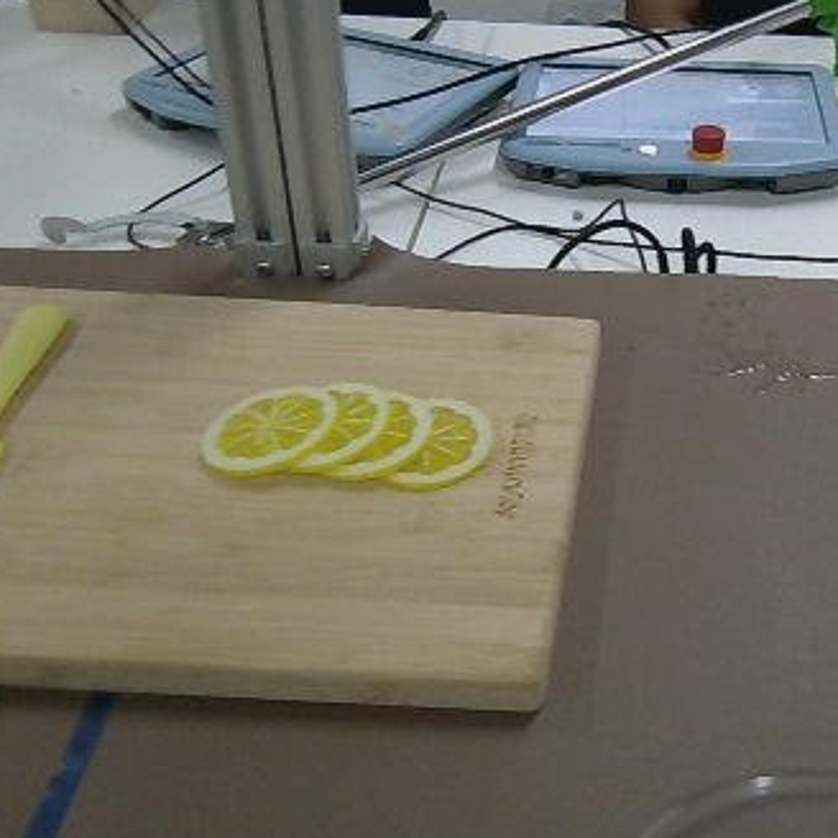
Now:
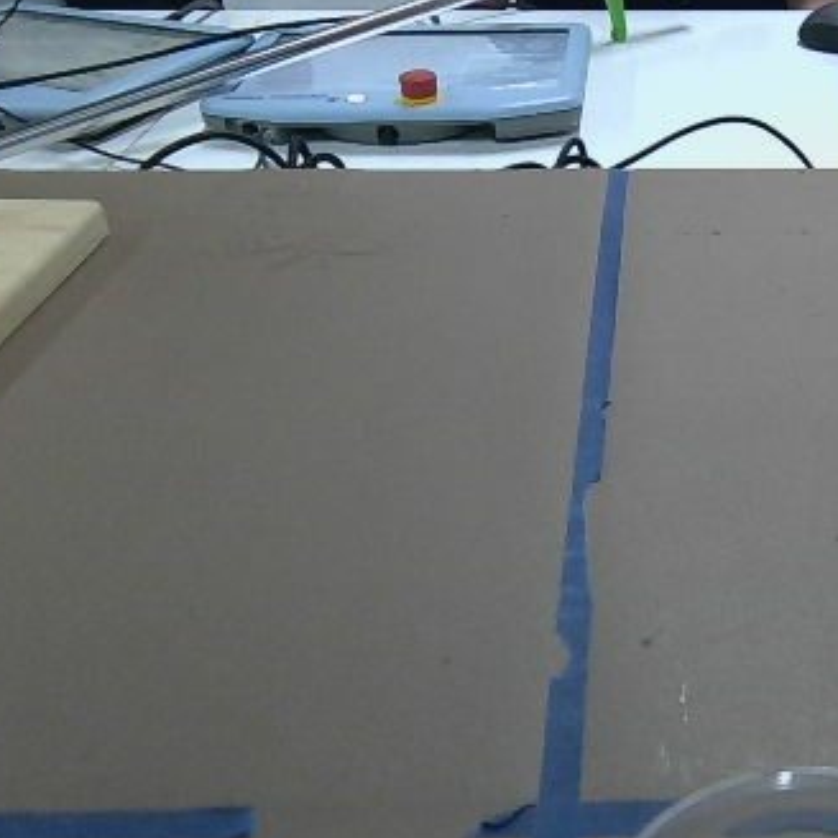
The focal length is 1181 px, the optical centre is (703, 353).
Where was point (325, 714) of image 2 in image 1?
out of view
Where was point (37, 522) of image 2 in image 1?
[719, 656]
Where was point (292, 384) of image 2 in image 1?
out of view
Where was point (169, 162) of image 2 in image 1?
[480, 204]
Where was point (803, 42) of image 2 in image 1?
out of view
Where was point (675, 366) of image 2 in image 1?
out of view
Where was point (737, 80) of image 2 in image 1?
out of view
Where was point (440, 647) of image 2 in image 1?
out of view
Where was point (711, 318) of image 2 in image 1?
out of view
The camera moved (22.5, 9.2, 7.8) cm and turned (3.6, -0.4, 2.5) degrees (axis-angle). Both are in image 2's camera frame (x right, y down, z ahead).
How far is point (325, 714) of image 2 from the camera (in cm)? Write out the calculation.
In image 1: out of view, so can't triangulate
Depth by eye ≈ 30.7 cm
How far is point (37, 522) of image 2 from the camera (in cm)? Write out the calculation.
In image 1: (719, 656)
Lens distortion: small
Without the rotation = (719, 656) rotated by (-3.6, 0.4, -2.5) degrees = (743, 735)
Disparity in x = 743 − 37 = 706 px
Pixels from centre = 743 − 703 = 40 px
Depth = (focal length × move right − pixels from centre × move ahead) ÷ disparity = (1181 × 22.5 − 40 × 7.8) ÷ 706 = (26572.5 − 312) ÷ 706 = 26260.5 ÷ 706 = 37.2 cm
